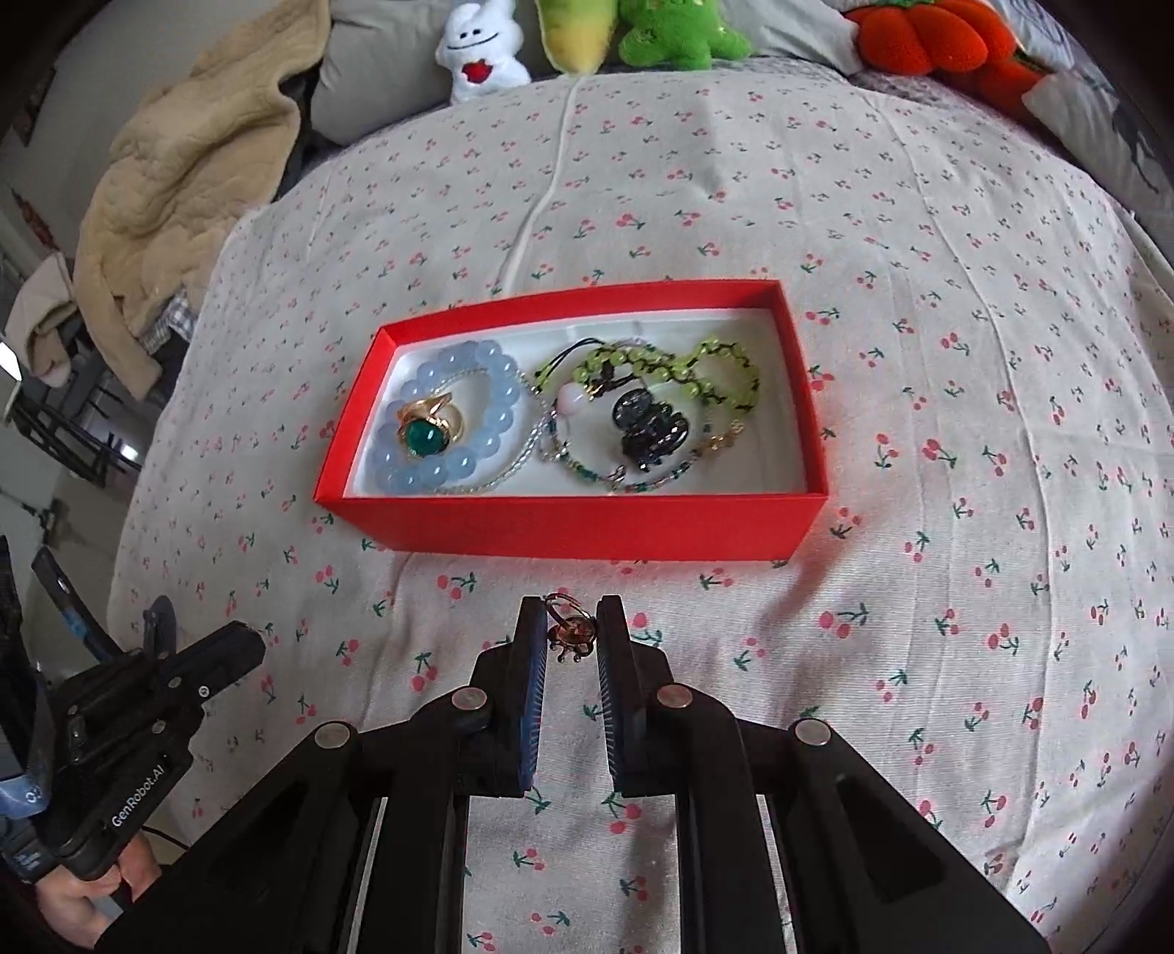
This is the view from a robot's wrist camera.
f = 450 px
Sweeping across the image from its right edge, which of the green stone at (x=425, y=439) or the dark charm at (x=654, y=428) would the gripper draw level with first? The dark charm
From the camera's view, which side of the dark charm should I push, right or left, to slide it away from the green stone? Left
